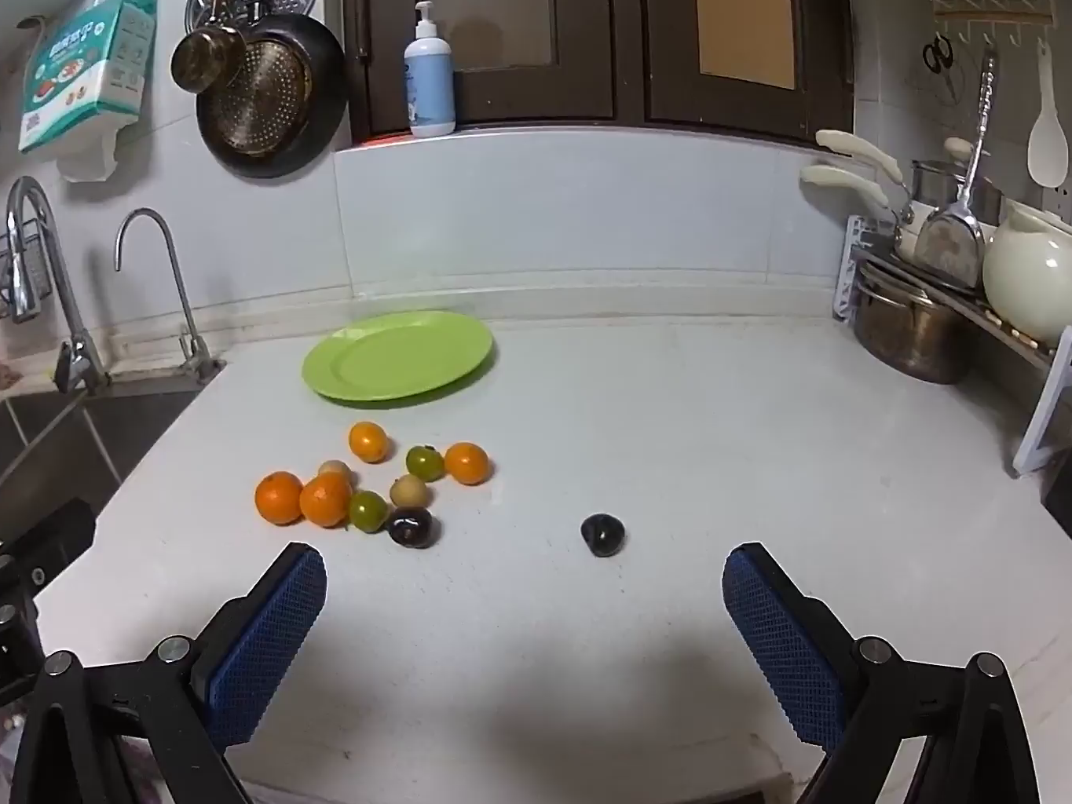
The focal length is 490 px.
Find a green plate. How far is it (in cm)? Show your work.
Position in the image: (393, 356)
Edges: (301, 374), (491, 336)
Span in the image = √((491 - 301)² + (374 - 336)²) = 194 px
True span ≈ 21.7 cm
Depth = focal length × true span / span in the image = 490 × 21.7 / 194 = 54.8 cm
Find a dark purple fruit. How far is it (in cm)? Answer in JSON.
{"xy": [602, 533], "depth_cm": 28.8}
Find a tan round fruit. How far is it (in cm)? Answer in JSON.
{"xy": [410, 491], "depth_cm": 32.8}
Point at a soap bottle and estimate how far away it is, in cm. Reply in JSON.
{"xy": [428, 58], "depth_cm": 46.8}
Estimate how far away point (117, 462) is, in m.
0.613
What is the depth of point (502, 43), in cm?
52.4
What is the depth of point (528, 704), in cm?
21.1
